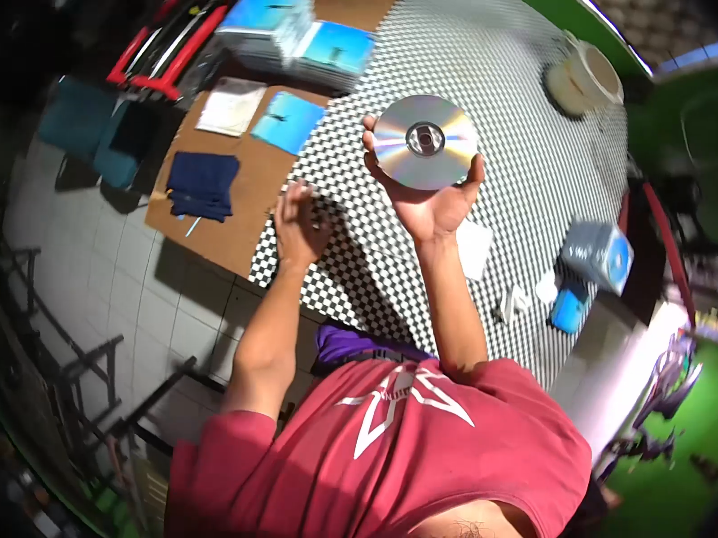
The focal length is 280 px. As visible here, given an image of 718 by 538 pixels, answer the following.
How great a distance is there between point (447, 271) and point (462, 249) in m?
0.252

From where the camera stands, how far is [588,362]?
1.587 metres

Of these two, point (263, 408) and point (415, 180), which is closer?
point (263, 408)

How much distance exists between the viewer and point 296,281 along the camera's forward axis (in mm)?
463

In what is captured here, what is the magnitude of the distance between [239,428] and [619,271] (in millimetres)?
793

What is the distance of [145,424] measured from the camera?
92.4 cm

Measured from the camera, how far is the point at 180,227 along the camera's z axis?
51.6 centimetres

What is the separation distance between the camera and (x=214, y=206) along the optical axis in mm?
515

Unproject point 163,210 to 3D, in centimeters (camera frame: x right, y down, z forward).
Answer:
(-44.7, -13.2, 50.5)

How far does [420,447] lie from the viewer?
19.4cm

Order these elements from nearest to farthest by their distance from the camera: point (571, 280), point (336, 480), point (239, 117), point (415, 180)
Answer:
point (336, 480) → point (415, 180) → point (239, 117) → point (571, 280)

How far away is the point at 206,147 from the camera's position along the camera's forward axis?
1.625 feet

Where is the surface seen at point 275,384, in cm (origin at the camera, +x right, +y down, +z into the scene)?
(-9.2, 12.6, 27.5)

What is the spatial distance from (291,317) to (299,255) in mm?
152

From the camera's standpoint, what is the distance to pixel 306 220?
524 millimetres

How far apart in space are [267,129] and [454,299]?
0.492 metres

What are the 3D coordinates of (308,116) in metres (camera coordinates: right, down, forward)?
(-0.109, -0.322, 0.515)

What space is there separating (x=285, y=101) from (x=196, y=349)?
1.514 m

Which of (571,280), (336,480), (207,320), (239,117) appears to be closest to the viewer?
(336,480)

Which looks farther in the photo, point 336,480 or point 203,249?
point 203,249

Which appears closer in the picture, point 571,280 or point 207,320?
point 571,280

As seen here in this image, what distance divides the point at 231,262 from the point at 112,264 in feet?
5.092

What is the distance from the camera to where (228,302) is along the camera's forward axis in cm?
137.7
